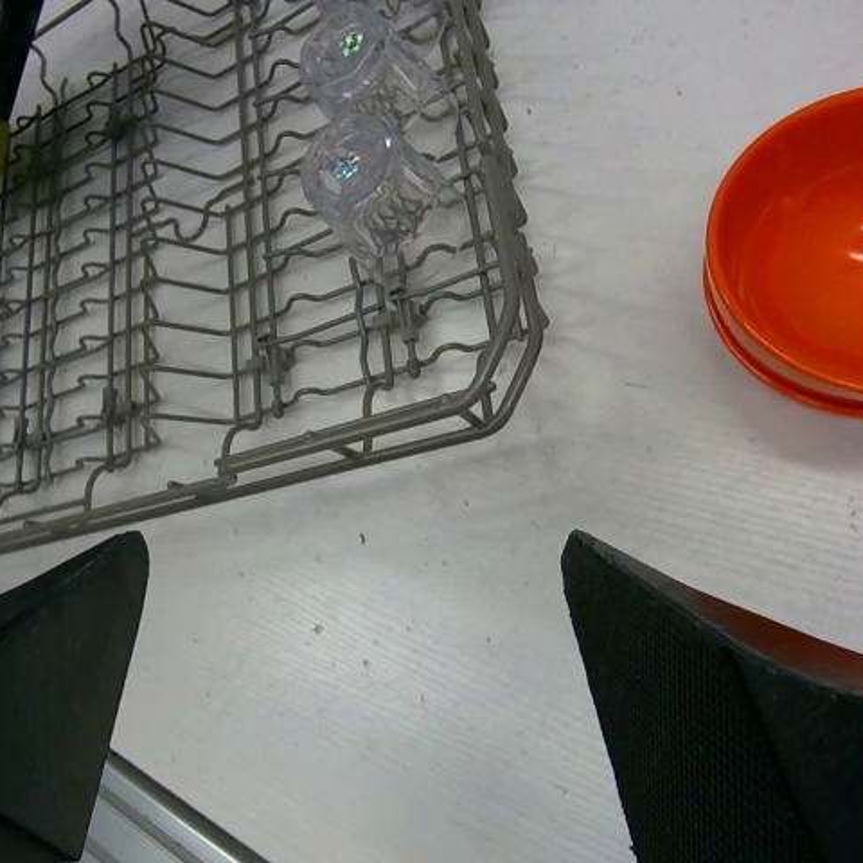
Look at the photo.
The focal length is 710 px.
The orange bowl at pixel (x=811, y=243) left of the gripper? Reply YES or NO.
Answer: NO
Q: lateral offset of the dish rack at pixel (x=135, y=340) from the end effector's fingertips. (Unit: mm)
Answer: 144 mm left
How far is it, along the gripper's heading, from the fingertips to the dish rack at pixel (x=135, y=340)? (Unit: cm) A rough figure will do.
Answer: about 27 cm
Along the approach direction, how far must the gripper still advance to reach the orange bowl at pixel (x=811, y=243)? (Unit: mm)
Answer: about 135 mm
